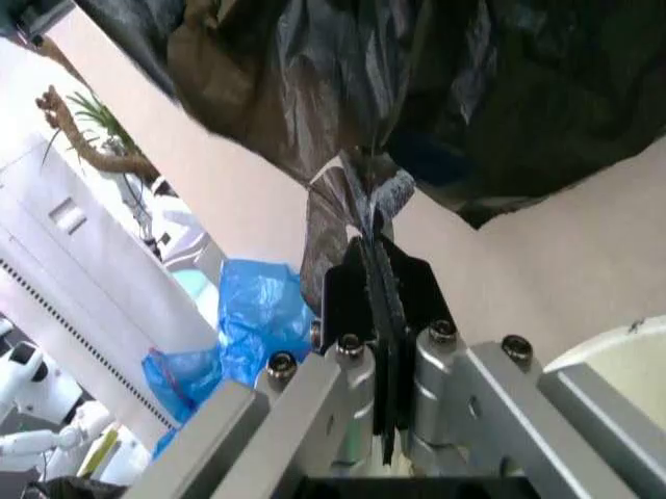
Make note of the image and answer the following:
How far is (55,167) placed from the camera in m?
1.009

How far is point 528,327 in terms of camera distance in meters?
0.481

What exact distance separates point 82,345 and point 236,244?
2.194 feet

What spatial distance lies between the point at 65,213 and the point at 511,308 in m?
1.179

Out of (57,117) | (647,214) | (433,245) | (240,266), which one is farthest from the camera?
(57,117)

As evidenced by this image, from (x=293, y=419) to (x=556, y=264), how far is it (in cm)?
45.4

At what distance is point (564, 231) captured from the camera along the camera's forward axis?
1.282ft

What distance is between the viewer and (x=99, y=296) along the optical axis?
40.32 inches

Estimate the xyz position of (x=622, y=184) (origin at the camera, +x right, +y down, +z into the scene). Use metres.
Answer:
(0.303, -0.052, 0.343)

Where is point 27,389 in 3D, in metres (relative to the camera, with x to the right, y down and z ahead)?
(-1.332, 0.456, 1.493)

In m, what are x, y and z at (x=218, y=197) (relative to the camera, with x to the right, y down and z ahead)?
(-0.203, -0.077, 0.625)

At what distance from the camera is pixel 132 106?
0.591 metres

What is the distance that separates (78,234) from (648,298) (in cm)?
129.5

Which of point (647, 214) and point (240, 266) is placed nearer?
point (647, 214)

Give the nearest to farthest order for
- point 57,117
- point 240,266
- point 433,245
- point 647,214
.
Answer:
1. point 647,214
2. point 433,245
3. point 240,266
4. point 57,117

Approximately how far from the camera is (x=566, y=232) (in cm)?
39.1

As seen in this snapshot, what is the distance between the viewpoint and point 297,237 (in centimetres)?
59.1

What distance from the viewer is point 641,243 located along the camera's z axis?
1.188 feet

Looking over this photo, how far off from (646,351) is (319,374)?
27.7cm

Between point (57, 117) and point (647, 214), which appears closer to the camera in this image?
point (647, 214)

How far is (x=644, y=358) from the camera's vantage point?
0.775 ft

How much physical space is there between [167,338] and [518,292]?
1.053 metres

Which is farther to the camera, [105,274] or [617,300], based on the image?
[105,274]
